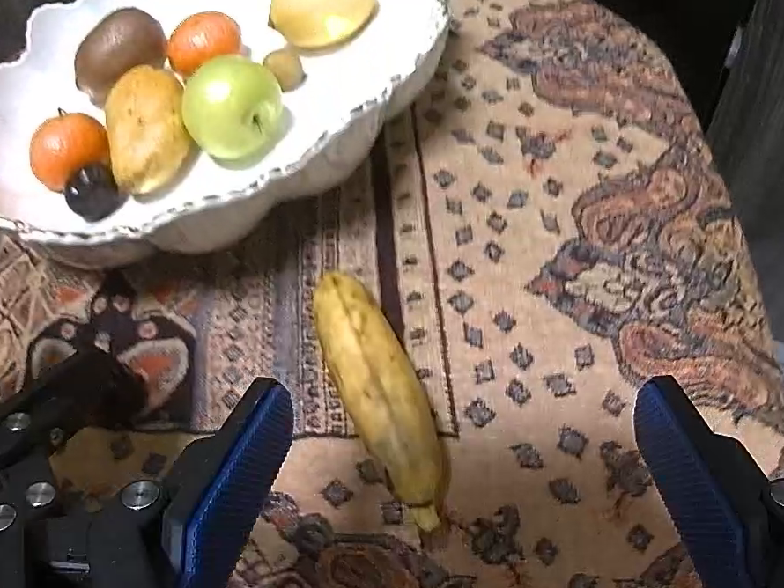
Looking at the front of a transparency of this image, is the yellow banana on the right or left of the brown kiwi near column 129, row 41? Right.
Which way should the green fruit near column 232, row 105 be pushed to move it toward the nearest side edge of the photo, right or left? Left.
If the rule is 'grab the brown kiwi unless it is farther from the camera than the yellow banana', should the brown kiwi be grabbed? No.
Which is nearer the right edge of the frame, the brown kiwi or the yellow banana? The yellow banana.
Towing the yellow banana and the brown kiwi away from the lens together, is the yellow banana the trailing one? Yes.
